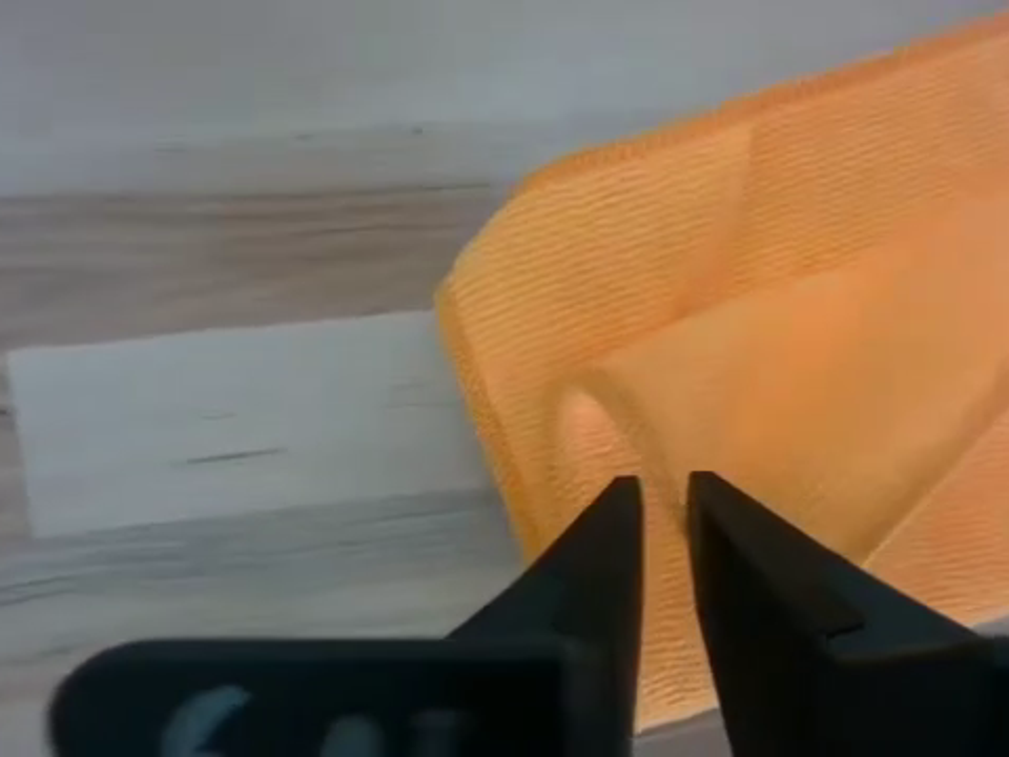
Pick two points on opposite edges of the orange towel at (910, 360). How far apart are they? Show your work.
Actual size ≈ 13.4 cm
Endpoints: (823, 77), (990, 617)
Apparent size = sqrt((990 - 823)^2 + (617 - 77)^2) = 565 px
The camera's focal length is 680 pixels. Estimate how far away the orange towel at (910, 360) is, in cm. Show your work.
Distance from the camera = focal length * actual size / apparent size = 680 * 13.4 / 565 = 16.1 cm
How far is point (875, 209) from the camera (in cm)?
15.3
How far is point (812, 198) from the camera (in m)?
0.15
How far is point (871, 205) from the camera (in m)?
0.15
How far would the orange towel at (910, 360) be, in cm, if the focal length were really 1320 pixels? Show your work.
Distance from the camera = focal length * actual size / apparent size = 1320 * 13.4 / 565 = 31.3 cm
